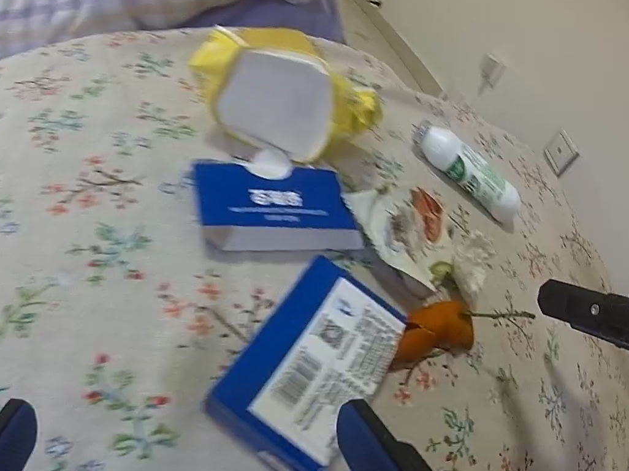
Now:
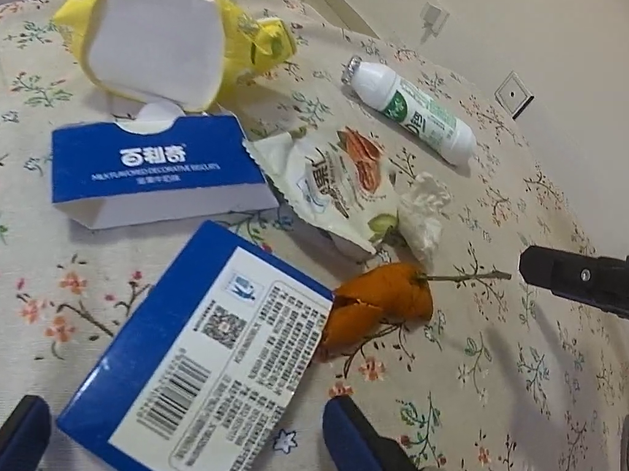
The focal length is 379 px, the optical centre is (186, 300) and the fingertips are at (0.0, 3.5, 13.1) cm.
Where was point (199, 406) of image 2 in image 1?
[313, 388]
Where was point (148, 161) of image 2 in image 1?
[273, 202]
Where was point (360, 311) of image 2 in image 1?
[421, 334]
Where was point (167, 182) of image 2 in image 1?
[287, 221]
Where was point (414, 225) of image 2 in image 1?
[464, 272]
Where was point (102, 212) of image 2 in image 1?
[232, 237]
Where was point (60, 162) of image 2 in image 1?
[203, 192]
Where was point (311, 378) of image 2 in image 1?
[381, 383]
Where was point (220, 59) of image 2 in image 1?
[327, 122]
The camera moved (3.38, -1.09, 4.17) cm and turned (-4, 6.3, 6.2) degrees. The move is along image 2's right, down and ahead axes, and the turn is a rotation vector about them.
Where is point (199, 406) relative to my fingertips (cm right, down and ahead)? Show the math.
Match in image 1: (313, 388)
Lens distortion: too large to triangulate
Estimated depth ≈ 10.7 cm
Right of the camera = (x - centre x) * depth / focal length = (199 - 186) * 10.7 / 379 = 0.4 cm
Down from the camera = (y - centre y) * depth / focal length = (406 - 300) * 10.7 / 379 = 3.0 cm
Offset = (right, down, depth) - fingertips = (0.4, 3.0, 10.7) - (0.0, 3.5, 13.1) = (0.4, -0.5, -2.4) cm
Between the fingers? maybe
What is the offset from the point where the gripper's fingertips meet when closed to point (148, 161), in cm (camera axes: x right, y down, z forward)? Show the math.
Match in image 1: (273, 202)
Lens distortion: too large to triangulate
Estimated depth ≈ 15.0 cm
Right of the camera ≈ -1.6 cm
Down from the camera ≈ -5.8 cm
Offset = (right, down, depth) - fingertips = (-1.6, -5.8, 15.0) - (0.0, 3.5, 13.1) = (-1.6, -9.3, 1.9) cm
Between the fingers? no
